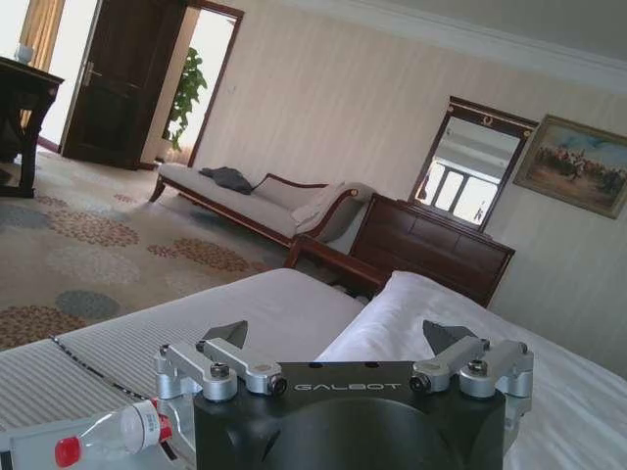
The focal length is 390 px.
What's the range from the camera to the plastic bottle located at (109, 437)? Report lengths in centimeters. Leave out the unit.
50

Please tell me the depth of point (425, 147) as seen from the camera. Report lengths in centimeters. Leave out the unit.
346

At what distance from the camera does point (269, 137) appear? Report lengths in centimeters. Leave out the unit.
395

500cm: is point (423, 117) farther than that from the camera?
No

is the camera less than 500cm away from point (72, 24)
Yes

